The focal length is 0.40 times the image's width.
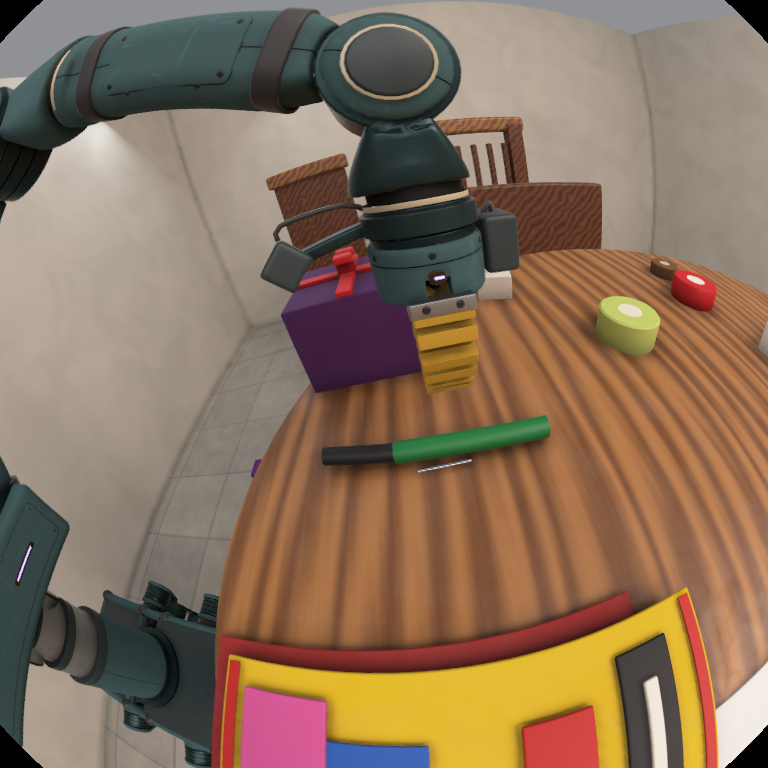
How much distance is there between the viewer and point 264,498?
33.2cm

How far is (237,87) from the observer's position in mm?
91

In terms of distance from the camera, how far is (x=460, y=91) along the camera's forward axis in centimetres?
159.1

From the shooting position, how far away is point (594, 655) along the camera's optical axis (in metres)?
0.117

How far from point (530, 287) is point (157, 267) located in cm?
218.1

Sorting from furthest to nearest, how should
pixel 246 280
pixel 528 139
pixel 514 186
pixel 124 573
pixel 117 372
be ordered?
pixel 246 280
pixel 528 139
pixel 117 372
pixel 124 573
pixel 514 186

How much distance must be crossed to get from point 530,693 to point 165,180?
9.601ft

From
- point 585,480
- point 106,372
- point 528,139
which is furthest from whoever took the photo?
point 528,139

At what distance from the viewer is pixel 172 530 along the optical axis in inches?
46.23

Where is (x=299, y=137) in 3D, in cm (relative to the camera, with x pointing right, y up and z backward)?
(-66.0, 192.6, -181.8)

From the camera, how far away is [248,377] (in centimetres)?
212.1

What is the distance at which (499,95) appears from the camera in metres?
1.582

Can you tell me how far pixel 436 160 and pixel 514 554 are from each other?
28.8 centimetres

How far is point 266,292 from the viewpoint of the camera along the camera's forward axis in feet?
8.698

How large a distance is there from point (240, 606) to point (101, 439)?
1.489 meters

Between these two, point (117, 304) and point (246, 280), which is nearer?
point (117, 304)

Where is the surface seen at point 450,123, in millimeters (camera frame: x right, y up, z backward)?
(302, 1182, -1032)

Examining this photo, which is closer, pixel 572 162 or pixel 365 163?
pixel 365 163

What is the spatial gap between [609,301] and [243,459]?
1.631 meters

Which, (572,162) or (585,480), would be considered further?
(572,162)

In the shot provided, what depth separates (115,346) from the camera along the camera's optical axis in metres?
1.226

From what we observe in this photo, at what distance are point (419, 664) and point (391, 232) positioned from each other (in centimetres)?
28.7

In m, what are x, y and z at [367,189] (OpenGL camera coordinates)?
(-0.008, 0.095, -0.131)
